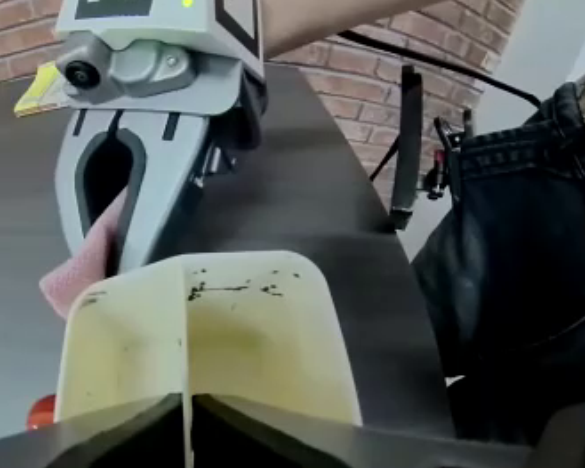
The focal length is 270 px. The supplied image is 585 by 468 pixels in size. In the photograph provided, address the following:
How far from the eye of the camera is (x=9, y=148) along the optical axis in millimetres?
230

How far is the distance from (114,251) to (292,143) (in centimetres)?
29.6

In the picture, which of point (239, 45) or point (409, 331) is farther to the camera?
point (409, 331)

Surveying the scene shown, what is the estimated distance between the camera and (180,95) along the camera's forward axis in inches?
4.30

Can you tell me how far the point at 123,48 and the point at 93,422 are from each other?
0.518 feet

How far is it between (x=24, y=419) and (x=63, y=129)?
372 mm

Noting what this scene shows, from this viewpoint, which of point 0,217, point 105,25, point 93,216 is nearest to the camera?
point 105,25

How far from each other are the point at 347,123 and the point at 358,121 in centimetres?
2.9

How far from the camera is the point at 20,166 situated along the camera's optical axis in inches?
8.54

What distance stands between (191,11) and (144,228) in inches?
3.65

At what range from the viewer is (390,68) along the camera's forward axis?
2.054 ft

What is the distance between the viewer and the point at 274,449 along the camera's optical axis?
61 millimetres

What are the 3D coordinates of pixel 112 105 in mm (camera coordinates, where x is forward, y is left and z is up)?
(112, 86, 71)

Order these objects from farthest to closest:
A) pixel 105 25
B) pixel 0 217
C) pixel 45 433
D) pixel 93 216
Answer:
pixel 0 217 → pixel 93 216 → pixel 105 25 → pixel 45 433

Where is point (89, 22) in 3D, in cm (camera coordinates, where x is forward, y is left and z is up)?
(8.3, 8.0, 10.3)

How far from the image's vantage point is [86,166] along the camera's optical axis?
11.5cm

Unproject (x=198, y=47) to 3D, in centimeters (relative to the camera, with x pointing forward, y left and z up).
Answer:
(10.2, 3.4, 8.3)

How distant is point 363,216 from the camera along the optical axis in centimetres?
30.7

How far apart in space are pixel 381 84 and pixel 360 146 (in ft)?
0.57

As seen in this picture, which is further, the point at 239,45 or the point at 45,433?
the point at 239,45

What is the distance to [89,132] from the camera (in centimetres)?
11.5

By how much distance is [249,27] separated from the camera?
4.69 inches
